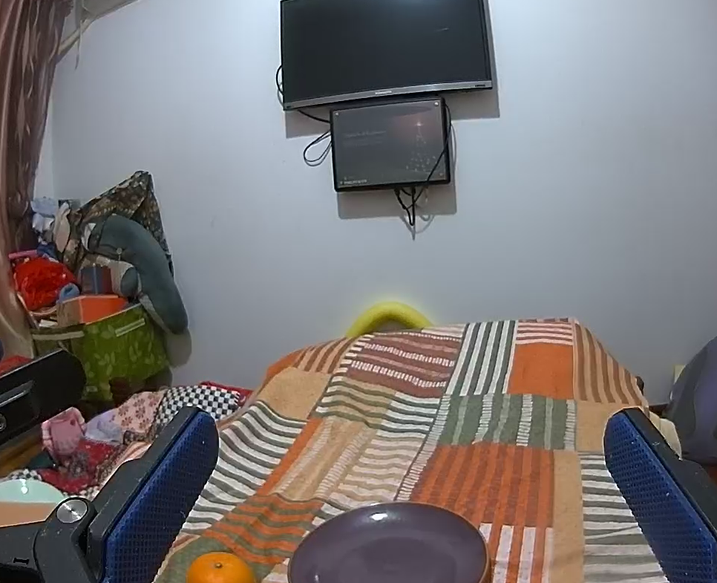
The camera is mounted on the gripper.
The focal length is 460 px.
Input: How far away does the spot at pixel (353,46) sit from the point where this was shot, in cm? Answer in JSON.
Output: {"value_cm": 141.1}
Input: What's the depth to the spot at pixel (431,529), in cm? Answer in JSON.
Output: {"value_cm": 43.5}
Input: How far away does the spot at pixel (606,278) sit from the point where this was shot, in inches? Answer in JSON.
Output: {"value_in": 56.4}
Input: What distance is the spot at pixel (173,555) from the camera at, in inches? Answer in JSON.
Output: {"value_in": 16.0}
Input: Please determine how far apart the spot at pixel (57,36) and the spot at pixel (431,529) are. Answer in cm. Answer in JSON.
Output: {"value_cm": 255.9}
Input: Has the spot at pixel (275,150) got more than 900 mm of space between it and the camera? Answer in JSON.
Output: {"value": true}
